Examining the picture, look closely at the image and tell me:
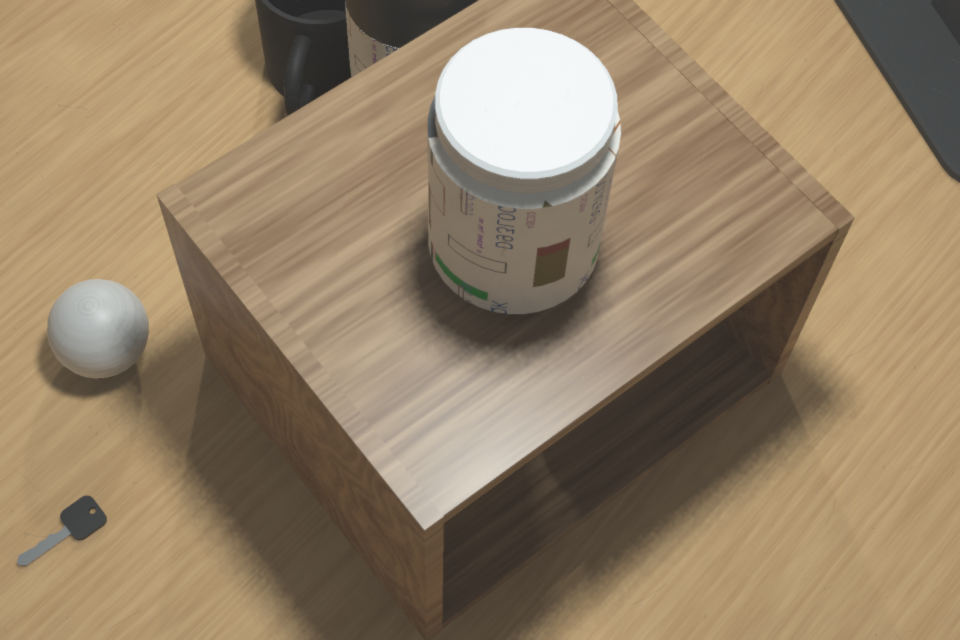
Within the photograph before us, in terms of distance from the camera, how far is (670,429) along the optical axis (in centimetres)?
88.2

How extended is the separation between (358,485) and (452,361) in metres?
0.08

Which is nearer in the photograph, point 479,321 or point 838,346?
point 479,321

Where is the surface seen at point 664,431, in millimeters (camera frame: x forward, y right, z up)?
(881, 105, -64)

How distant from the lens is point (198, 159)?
96.9 cm

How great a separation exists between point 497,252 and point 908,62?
456 millimetres

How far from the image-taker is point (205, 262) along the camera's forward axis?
74.1 centimetres

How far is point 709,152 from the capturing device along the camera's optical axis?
766 mm

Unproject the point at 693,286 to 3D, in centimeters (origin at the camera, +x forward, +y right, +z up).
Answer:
(73.2, 10.1, 1.6)

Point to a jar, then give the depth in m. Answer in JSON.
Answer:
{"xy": [520, 169], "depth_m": 0.617}

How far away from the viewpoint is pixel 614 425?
882 mm

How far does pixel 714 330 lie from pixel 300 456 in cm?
25.8

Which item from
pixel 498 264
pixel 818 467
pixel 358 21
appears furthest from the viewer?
pixel 818 467

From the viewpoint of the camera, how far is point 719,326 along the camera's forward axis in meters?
0.91

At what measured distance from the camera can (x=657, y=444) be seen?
0.88 meters

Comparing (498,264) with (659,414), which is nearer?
(498,264)

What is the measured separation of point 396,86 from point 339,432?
0.611 ft

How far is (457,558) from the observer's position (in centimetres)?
84.4
